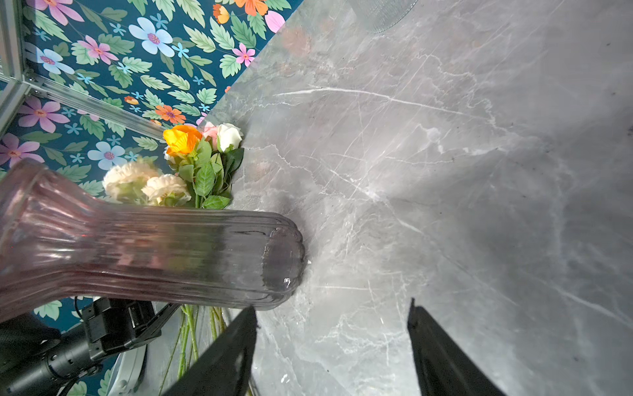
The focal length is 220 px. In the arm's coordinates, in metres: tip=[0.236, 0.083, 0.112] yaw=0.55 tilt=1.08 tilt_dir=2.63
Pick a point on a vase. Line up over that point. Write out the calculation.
Vase: at (80, 245)
Spot straight below the gripper: (423, 307)
Offset right in the picture ≈ -0.143 m
Offset up in the picture ≈ 0.037 m
Picture right, in the arm's axes = (cos(yaw), sin(yaw)) = (cos(0.55), sin(0.55)) = (0.853, 0.523)
Picture up, in the arm's axes = (-sin(yaw), cos(yaw)) = (-0.523, 0.853)
Move = offset right * picture right + offset up * picture up = -0.143 * (0.853, 0.523) + 0.037 * (-0.523, 0.853) = (-0.141, -0.043) m
Target = tip + move = (0.236, 0.083) + (-0.141, -0.043) = (0.095, 0.040) m
Distance to move = sqrt((-0.141)^2 + (-0.043)^2) = 0.147 m
Lined up before moving (within 0.02 m)? 0.147 >= 0.02, so no
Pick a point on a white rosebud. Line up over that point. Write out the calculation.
White rosebud: at (229, 134)
Spot straight below the gripper: (423, 307)
Offset right in the picture ≈ -0.313 m
Offset up in the picture ≈ 0.281 m
Picture right, in the arm's axes = (cos(yaw), sin(yaw)) = (cos(0.55), sin(0.55)) = (0.853, 0.523)
Picture up, in the arm's axes = (-sin(yaw), cos(yaw)) = (-0.523, 0.853)
Move = offset right * picture right + offset up * picture up = -0.313 * (0.853, 0.523) + 0.281 * (-0.523, 0.853) = (-0.414, 0.076) m
Target = tip + move = (0.236, 0.083) + (-0.414, 0.076) = (-0.178, 0.159) m
Distance to move = sqrt((-0.414)^2 + 0.076^2) = 0.421 m
Lined up before moving (within 0.02 m)? 0.421 >= 0.02, so no
